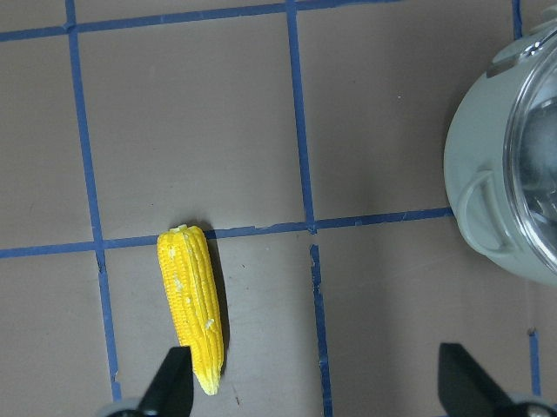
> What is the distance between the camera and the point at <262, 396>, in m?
0.463 meters
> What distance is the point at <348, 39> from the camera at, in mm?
435 millimeters
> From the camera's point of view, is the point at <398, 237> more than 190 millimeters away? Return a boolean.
True
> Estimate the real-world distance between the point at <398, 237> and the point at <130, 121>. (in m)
0.322 meters
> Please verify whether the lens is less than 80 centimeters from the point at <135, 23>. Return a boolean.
True
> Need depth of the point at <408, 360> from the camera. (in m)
0.459 meters
